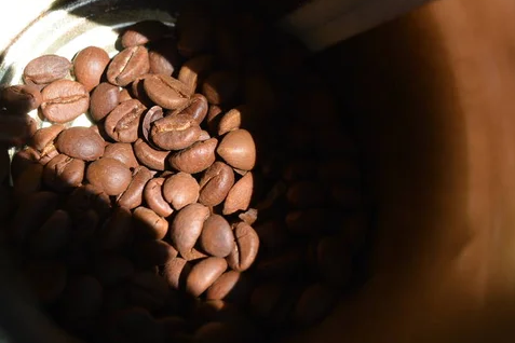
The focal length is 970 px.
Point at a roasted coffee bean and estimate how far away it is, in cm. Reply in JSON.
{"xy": [188, 228], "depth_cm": 19.7}
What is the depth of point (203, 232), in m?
0.198
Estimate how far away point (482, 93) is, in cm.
17.2
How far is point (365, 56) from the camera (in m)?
0.205
